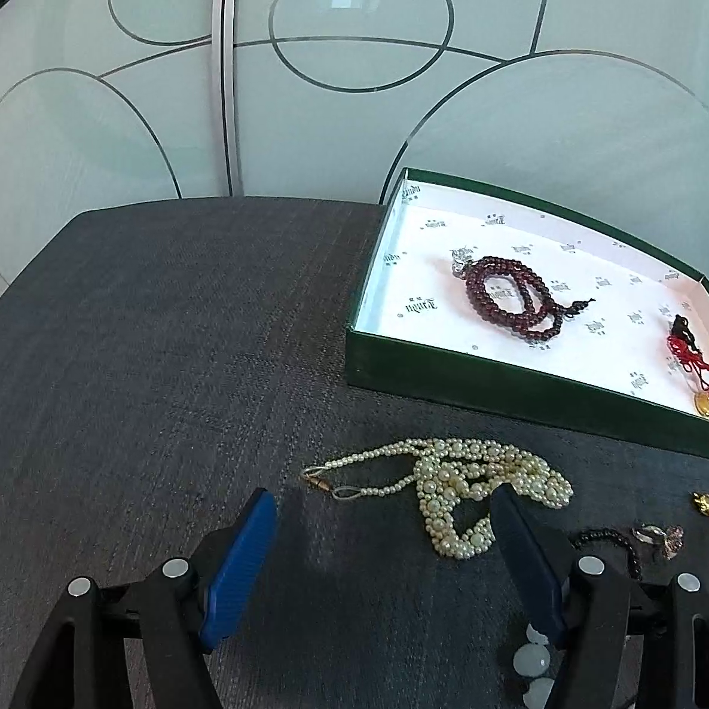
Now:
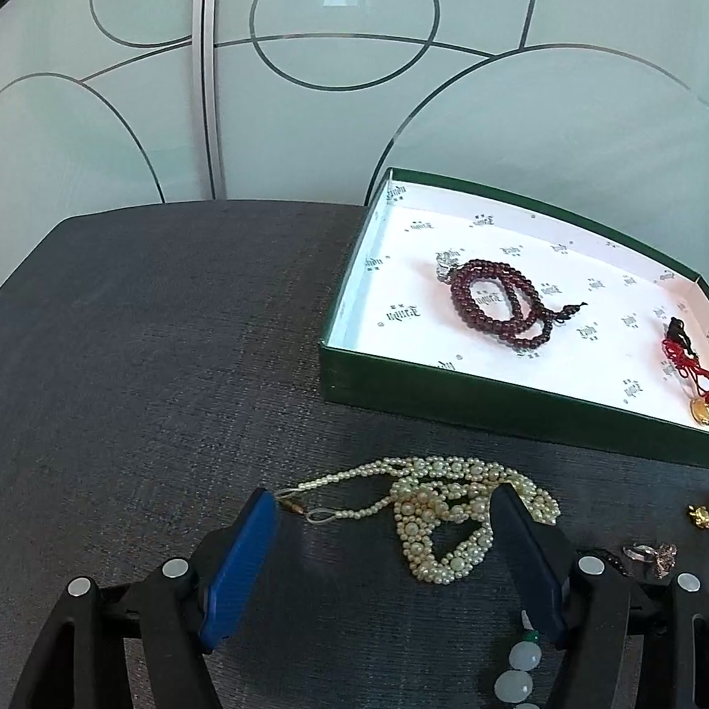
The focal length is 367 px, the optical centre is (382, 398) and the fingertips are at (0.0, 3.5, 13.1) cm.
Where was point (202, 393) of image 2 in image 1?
[227, 377]
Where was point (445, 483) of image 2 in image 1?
[465, 463]
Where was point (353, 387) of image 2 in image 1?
[376, 370]
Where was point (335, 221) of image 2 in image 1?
[351, 219]
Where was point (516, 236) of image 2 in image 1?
[526, 235]
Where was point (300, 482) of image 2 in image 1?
[327, 461]
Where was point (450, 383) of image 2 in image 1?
[469, 368]
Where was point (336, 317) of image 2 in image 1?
[360, 305]
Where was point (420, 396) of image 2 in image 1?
[440, 381]
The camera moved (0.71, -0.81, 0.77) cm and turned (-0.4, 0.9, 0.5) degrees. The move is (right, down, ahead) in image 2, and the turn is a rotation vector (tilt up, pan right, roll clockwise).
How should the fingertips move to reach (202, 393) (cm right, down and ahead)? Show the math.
Same point in image 1: (227, 377)
Lens distortion: too large to triangulate
Depth ≈ 15.7 cm
Right of the camera ≈ -8.4 cm
Down from the camera ≈ -0.3 cm
Offset = (right, down, depth) - fingertips = (-8.4, -0.3, 15.7) - (0.0, 3.5, 13.1) = (-8.4, -3.8, 2.6) cm
Would the fingertips close on that exact spot? no
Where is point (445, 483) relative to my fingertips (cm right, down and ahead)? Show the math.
Same point in image 1: (465, 463)
Lens distortion: small
With the camera's turn undone = (465, 463) rotated by (0.4, -0.9, -0.5) degrees = (459, 459)
Disparity in y = 459 - 483 = -24 px
Pixels from centre = 459 - 398 = 61 px
Depth = (focal length × move down - pixels from centre × move ahead) / disparity = (367 × (-0.81) - 61 × 0.77) / (-24) = (-297.27 - 46.97) / (-24) = -344.24 / (-24) = 14.3 cm
Right of the camera = (x - centre x) × depth / focal length = (445 - 382) × 14.3 / 367 = 2.5 cm
Down from the camera = (y - centre y) × depth / focal length = (483 - 398) × 14.3 / 367 = 3.3 cm
Offset = (right, down, depth) - fingertips = (2.5, 3.3, 14.3) - (0.0, 3.5, 13.1) = (2.5, -0.2, 1.2) cm
Would the fingertips close on that exact spot? maybe
